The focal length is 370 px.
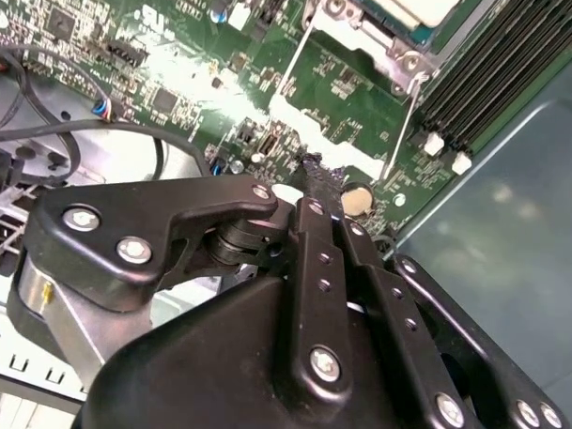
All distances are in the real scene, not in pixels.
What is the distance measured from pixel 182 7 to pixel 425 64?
12.0 centimetres

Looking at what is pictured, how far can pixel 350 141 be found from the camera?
0.689 feet

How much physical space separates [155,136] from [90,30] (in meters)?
0.059

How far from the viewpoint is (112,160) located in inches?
9.21

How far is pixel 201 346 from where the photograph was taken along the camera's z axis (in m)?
0.063

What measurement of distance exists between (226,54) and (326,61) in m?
0.050

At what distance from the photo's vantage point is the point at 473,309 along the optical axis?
0.556 feet

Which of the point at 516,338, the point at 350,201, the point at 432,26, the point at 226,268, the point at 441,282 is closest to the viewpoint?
the point at 226,268

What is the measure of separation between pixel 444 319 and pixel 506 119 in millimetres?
147

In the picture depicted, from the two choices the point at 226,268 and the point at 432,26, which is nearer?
the point at 226,268

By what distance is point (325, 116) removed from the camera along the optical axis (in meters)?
0.202

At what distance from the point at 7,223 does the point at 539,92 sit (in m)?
0.286

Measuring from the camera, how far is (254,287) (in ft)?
0.273

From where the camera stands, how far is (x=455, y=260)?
193 millimetres

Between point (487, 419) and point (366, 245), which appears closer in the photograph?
point (487, 419)

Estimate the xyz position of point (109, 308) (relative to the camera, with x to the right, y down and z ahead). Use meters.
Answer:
(-0.033, 0.017, 0.069)

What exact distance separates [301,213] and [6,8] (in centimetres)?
18.1

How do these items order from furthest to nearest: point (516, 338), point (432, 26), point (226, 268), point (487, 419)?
1. point (432, 26)
2. point (516, 338)
3. point (226, 268)
4. point (487, 419)

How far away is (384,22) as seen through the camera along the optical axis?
173 millimetres

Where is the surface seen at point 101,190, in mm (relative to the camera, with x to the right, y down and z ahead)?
(-40, -5, 80)

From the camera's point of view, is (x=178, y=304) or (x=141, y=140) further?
(x=141, y=140)

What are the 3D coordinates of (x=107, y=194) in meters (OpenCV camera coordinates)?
(-0.038, -0.004, 0.080)

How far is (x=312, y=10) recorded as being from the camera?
0.567ft
